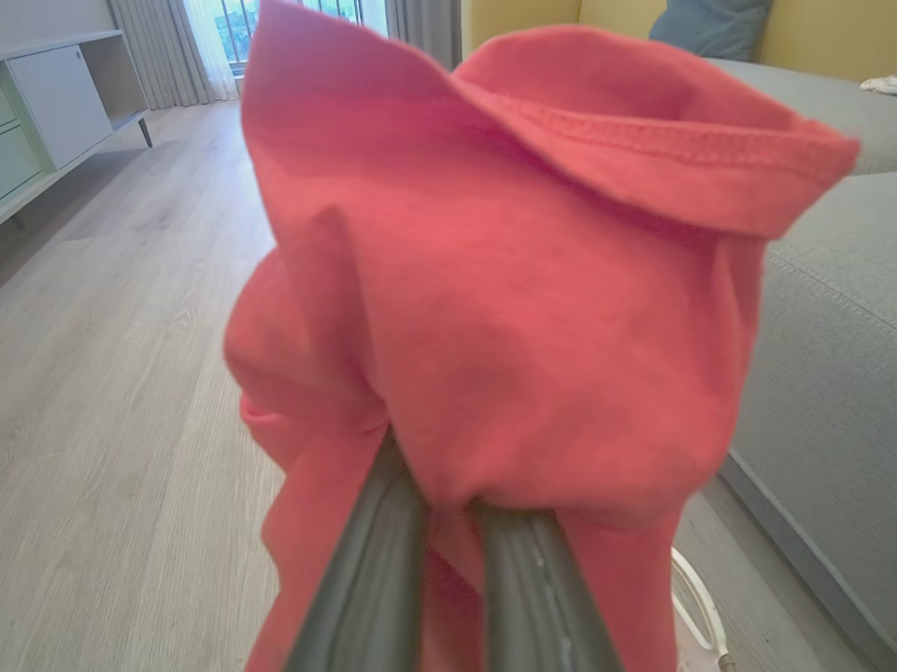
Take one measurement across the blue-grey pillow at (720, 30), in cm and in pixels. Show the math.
True size: about 38.5 cm
Opposite edges: (651, 30), (761, 30)
Apparent size = 761 - 651 = 110 px
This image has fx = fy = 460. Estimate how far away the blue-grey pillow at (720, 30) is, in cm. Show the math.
Depth = focal length * true size / apparent size = 460 * 38.5 / 110 = 161.0 cm
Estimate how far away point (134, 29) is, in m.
2.736
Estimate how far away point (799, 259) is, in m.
0.454
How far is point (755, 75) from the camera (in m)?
1.233
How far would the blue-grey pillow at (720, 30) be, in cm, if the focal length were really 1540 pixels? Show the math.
Depth = focal length * true size / apparent size = 1540 * 38.5 / 110 = 539.0 cm
